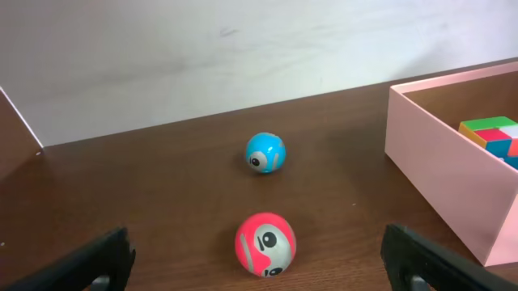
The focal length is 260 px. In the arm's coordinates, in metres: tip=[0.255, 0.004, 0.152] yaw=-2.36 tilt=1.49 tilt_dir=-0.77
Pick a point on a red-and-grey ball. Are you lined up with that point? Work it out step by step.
Red-and-grey ball: at (265, 242)
Where the gripper would land if it went straight down: below the image
Error right in the image ≈ -0.015 m
Error up in the image ≈ 0.087 m
Image right, in the arm's axes = (cos(yaw), sin(yaw)) = (cos(-2.36), sin(-2.36)) = (-0.710, -0.704)
Image up, in the arm's axes = (-sin(yaw), cos(yaw)) = (0.704, -0.710)
Move = error right × image right + error up × image up = -0.015 × (-0.710, -0.704) + 0.087 × (0.704, -0.710) = (0.072, -0.051) m
Target = tip + move = (0.255, 0.004) + (0.072, -0.051) = (0.327, -0.047) m
Distance to move = √(0.072² + (-0.051)²) = 0.088 m
Lined up (within 0.02 m)? 0.088 ≥ 0.02, so no
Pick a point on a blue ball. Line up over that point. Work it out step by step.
Blue ball: at (265, 146)
Where the gripper would land if it went straight down: below the image
Error right in the image ≈ -0.014 m
Error up in the image ≈ 0.252 m
Image right, in the arm's axes = (cos(yaw), sin(yaw)) = (cos(-2.36), sin(-2.36)) = (-0.710, -0.704)
Image up, in the arm's axes = (-sin(yaw), cos(yaw)) = (0.704, -0.710)
Move = error right × image right + error up × image up = -0.014 × (-0.710, -0.704) + 0.252 × (0.704, -0.710) = (0.187, -0.169) m
Target = tip + move = (0.255, 0.004) + (0.187, -0.169) = (0.442, -0.165) m
Distance to move = √(0.187² + (-0.169)²) = 0.252 m
Lined up before the move (within 0.02 m)? 0.252 ≥ 0.02, so no
